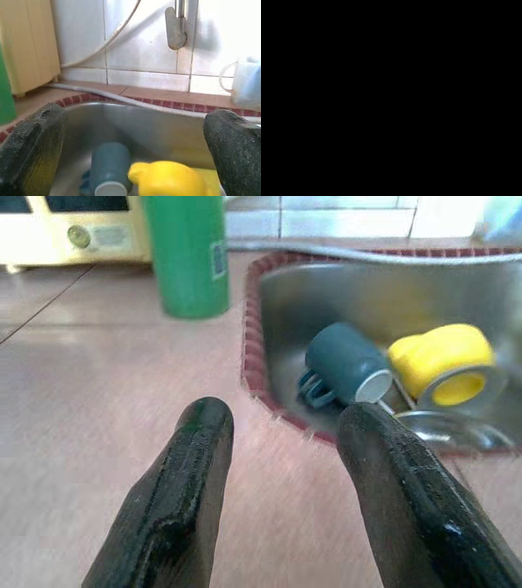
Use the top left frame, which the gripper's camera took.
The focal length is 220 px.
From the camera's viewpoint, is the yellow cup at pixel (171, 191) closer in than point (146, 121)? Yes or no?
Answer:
Yes.
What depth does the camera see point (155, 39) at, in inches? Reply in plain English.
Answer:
Point (155, 39) lies at roughly 17.7in from the camera.
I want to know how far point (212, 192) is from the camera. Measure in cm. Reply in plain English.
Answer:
The depth of point (212, 192) is 34.7cm.
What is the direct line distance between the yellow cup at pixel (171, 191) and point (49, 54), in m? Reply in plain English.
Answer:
The estimated distance from point (49, 54) to the yellow cup at pixel (171, 191) is 0.372m.
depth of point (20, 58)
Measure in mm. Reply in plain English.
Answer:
Point (20, 58) has a depth from the camera of 388mm.
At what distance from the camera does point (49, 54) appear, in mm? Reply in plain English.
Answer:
From the viewpoint of this photo, point (49, 54) is 476mm away.
